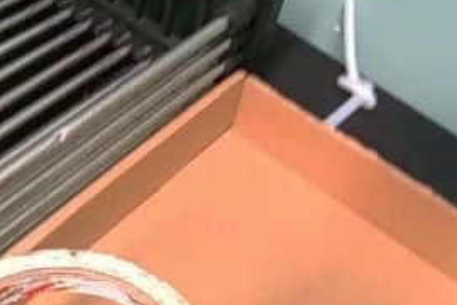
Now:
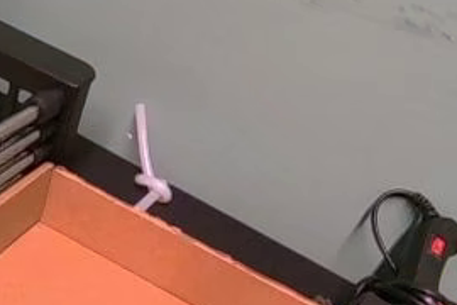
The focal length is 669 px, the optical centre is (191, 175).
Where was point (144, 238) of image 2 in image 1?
[337, 159]
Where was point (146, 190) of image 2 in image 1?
[348, 95]
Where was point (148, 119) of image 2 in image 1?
[356, 15]
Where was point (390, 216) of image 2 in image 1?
out of view
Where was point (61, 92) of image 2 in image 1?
out of view
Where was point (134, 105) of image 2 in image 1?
out of view
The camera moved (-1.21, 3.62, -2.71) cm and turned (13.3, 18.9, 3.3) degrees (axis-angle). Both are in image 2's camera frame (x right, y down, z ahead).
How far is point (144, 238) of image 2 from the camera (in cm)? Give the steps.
In image 1: (337, 159)
Lens distortion: small
Corrected for the turn = (337, 159) rotated by (-13.3, -18.9, -3.3) degrees = (117, 315)
Shift in y = 315 - 238 = 77 px
Pixels from centre = 315 - 175 = 140 px
Depth = (focal length * move down - pixels from centre * move ahead) / shift = (669 * 3.62 - 140 * (-2.71)) / 77 = (2421.78 - (-379.4)) / 77 = 2801.18 / 77 = 36.4 cm
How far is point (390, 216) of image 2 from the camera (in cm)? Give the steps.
In image 1: out of view, so can't triangulate
Estimated depth ~ 42.0 cm
